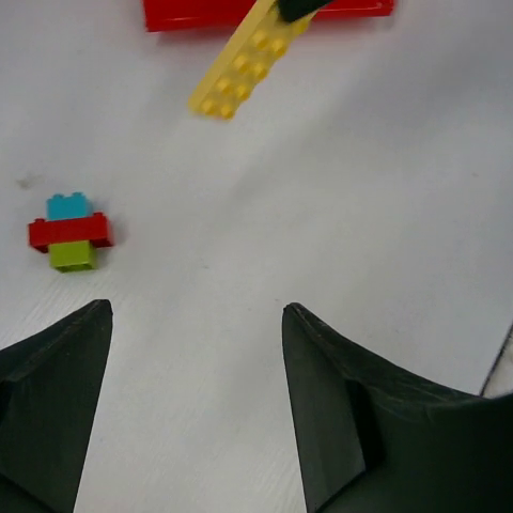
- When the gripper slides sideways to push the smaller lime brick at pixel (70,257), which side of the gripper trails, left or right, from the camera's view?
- right
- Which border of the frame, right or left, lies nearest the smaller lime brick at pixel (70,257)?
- left
